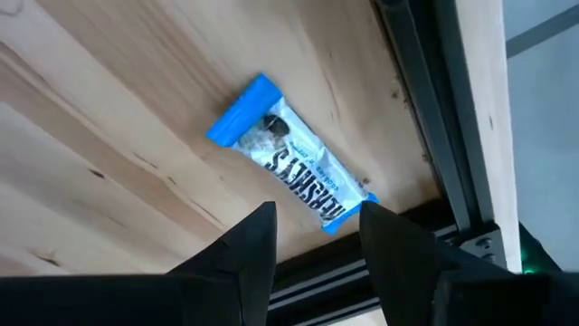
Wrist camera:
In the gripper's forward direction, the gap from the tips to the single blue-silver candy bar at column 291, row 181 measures 3.0 cm.
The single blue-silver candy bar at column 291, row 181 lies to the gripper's left.
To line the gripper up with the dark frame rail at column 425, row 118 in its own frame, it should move 4.2 cm right and 3.1 cm up.
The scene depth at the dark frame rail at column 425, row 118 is 11.8 cm.
